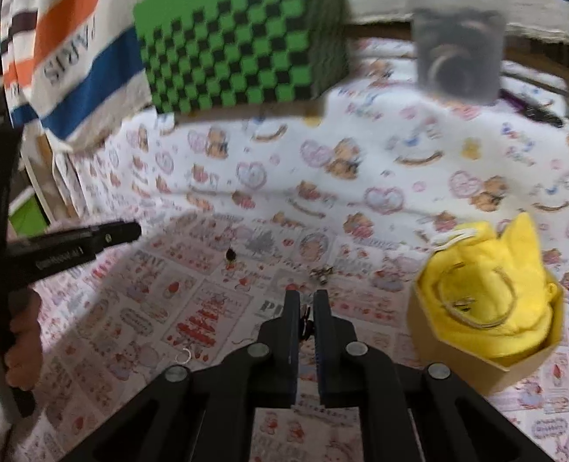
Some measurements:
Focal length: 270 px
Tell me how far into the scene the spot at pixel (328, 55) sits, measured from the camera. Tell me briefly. It's 19.0 cm away.
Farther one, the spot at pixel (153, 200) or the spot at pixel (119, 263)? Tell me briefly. The spot at pixel (153, 200) is the farther one.
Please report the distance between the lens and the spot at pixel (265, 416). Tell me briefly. 13.9 cm or so.
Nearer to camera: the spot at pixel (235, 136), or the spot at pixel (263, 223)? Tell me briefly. It looks like the spot at pixel (235, 136) is nearer.
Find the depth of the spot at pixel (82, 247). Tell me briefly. About 13.8 cm.
